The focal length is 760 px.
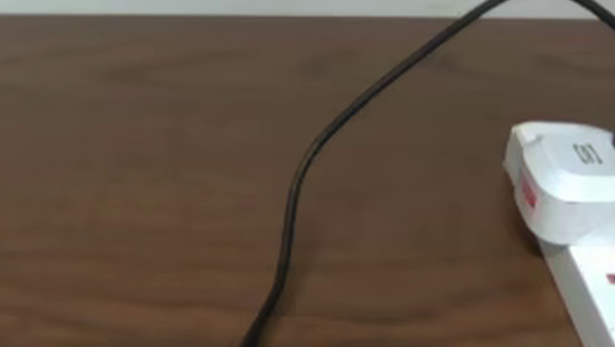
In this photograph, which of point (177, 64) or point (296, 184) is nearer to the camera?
point (296, 184)

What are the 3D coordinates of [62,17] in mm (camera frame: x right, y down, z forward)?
(-201, -128, 605)

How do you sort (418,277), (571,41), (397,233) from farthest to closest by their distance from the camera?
1. (571,41)
2. (397,233)
3. (418,277)

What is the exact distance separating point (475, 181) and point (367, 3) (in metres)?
0.229

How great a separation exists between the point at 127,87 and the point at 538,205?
11.26 inches

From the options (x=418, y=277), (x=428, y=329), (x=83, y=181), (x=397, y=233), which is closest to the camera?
(x=428, y=329)

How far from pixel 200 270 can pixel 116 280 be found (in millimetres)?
40

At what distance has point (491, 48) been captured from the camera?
569mm

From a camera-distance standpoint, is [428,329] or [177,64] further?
[177,64]

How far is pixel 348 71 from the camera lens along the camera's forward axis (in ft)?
1.754

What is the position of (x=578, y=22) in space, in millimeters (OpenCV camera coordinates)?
(213, -120, 613)

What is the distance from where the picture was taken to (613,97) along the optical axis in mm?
510

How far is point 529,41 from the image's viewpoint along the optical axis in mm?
582

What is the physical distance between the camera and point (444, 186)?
1.390ft

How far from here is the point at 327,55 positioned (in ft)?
1.822

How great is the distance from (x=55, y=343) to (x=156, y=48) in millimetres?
290

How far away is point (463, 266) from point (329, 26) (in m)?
0.283

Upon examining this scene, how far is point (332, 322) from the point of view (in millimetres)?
337

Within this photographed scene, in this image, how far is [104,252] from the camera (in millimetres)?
368

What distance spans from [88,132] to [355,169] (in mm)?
165

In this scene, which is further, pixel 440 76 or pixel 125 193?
pixel 440 76

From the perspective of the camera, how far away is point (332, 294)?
35.1 cm

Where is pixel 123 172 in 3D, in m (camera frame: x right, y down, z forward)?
(-0.105, -0.001, 0.426)
